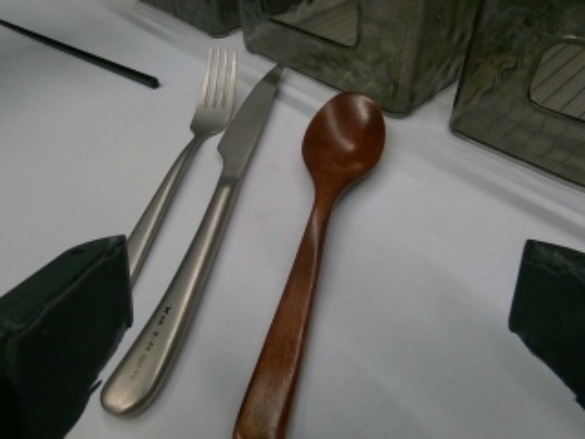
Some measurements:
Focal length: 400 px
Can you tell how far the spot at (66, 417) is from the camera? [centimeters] 6.2 cm
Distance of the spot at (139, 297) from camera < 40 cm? yes
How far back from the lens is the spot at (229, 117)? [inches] 9.5 in
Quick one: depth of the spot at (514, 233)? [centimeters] 17.2 cm
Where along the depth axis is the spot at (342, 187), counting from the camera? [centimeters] 18.8 cm
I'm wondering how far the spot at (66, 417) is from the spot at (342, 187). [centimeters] 14.8 cm
